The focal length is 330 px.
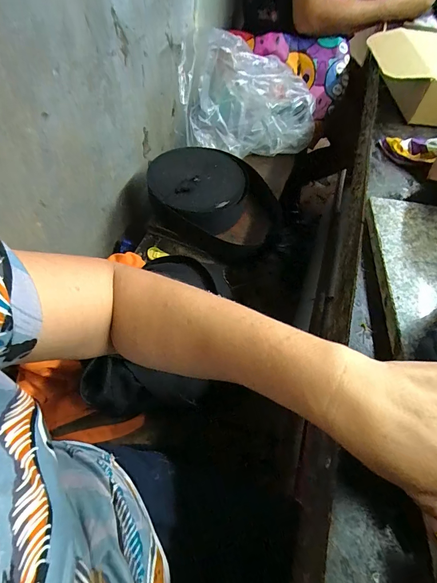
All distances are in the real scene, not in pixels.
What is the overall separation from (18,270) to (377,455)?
0.789 feet

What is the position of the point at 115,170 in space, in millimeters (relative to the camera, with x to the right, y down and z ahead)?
(-221, -259, 706)

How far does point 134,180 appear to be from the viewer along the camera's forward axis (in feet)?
2.49

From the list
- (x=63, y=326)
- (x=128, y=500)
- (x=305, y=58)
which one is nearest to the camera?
(x=63, y=326)

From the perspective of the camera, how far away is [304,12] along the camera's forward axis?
0.87 m

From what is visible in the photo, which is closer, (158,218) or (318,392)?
(318,392)

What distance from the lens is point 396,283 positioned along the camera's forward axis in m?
0.35

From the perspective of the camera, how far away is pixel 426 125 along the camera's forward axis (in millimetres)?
573

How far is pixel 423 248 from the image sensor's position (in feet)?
1.27

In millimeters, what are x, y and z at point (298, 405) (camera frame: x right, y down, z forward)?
(50, 70, 204)

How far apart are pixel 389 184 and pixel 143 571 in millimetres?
554

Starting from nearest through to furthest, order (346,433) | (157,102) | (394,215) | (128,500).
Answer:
1. (346,433)
2. (128,500)
3. (394,215)
4. (157,102)

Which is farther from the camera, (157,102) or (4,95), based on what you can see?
(157,102)

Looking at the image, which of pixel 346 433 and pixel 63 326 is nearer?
pixel 346 433

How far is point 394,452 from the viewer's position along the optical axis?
0.599ft

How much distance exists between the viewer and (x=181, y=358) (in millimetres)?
262

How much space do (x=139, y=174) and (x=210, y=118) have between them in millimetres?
227

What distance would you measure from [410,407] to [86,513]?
0.895 feet

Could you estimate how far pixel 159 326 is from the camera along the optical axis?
0.26 m

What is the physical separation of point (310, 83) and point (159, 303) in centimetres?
94.6

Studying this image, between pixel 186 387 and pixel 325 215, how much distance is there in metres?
1.11

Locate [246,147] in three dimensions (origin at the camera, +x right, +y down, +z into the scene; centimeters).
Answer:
(7.1, -36.3, 83.1)

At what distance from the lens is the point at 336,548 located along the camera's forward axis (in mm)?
238
